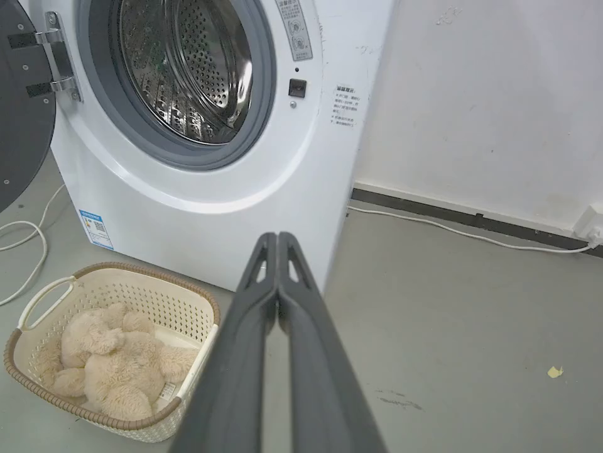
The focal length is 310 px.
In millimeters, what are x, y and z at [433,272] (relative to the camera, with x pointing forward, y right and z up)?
(867, 352, -123)

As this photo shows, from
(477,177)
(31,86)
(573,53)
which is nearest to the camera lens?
(31,86)

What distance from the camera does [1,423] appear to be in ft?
1.488

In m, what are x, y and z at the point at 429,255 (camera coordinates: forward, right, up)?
(0.918, 0.361, -0.082)

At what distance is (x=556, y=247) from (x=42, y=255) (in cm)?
147.1

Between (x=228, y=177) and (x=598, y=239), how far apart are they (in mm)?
1023

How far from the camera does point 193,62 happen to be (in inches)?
29.42

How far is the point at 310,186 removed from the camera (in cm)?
47.2

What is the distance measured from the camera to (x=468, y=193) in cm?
97.9

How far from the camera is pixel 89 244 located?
793mm

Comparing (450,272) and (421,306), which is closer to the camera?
(421,306)

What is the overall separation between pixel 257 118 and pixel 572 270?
99.1 cm

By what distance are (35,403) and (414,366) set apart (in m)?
0.717

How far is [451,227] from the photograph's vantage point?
40.28 inches

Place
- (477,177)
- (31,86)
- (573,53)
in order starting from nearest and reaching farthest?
(31,86) < (573,53) < (477,177)

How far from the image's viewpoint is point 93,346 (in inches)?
18.17

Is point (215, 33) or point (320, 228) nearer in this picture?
point (320, 228)

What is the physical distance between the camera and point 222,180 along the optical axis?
0.535m

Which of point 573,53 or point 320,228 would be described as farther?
point 573,53

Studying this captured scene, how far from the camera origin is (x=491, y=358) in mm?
684

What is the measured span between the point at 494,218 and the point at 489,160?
193 millimetres

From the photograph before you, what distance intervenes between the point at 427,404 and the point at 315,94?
580 mm

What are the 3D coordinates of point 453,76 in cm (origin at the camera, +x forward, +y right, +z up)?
(80.9, 38.3, 38.0)
